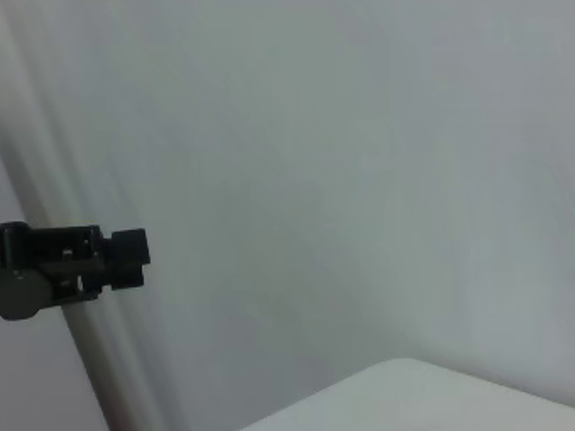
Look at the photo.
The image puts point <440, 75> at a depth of 0.68 meters.
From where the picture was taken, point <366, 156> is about 0.80 meters away.
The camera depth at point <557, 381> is 0.69 meters.
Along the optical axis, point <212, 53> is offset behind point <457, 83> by 0.30 meters.
